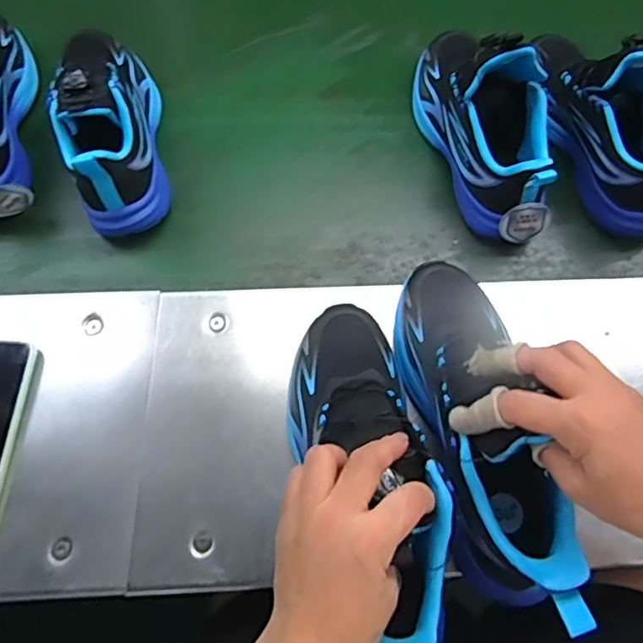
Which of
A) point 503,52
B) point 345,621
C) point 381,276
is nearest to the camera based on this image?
point 345,621

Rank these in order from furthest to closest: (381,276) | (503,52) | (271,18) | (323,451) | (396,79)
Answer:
(271,18) > (396,79) > (381,276) > (503,52) > (323,451)

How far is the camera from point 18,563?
1.611 feet

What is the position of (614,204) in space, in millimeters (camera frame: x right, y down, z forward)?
(291, -117, 557)

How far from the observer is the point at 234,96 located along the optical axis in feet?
2.188

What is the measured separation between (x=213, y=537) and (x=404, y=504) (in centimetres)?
19.3

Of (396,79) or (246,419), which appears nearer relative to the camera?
(246,419)

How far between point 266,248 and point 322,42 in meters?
0.282

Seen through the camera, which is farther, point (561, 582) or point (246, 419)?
point (246, 419)

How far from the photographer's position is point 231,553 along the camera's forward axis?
0.486m

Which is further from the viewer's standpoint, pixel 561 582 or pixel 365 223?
pixel 365 223

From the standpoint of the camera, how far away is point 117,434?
51.9cm

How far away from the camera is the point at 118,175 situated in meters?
0.525

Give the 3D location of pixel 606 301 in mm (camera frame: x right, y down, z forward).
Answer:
(268, -22, 543)

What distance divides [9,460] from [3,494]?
0.99 inches

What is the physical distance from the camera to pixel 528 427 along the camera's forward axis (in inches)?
13.94

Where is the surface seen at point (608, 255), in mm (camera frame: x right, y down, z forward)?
(295, -69, 585)

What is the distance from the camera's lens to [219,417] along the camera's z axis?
0.521 meters

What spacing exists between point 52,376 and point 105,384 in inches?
1.82

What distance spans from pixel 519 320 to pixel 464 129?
7.39 inches

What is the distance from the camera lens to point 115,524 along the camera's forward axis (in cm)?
49.7

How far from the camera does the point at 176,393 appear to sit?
53.0 cm

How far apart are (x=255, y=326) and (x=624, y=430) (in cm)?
31.3
